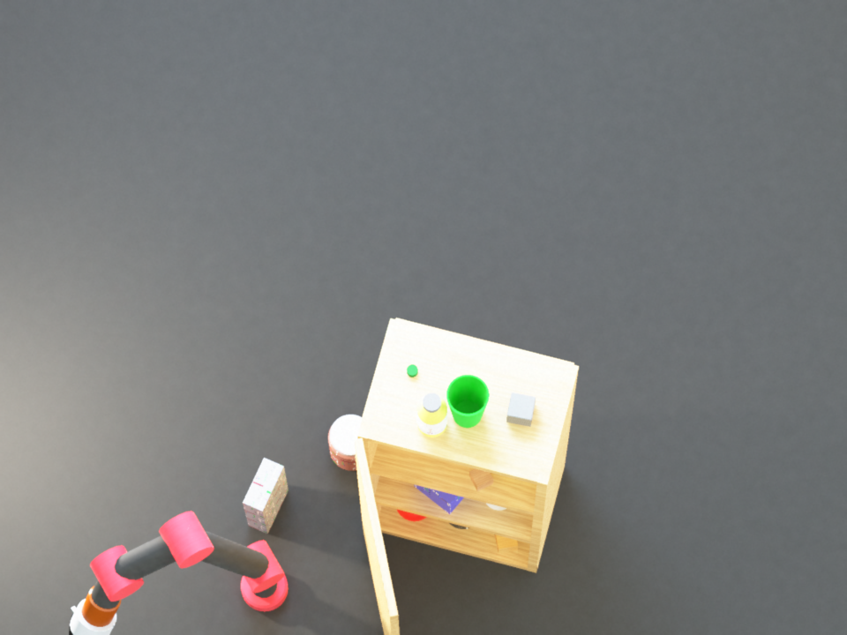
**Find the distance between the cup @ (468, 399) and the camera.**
The depth is 501 centimetres.

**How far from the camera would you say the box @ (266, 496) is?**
The box @ (266, 496) sits about 544 centimetres away.

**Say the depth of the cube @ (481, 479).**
515 centimetres.

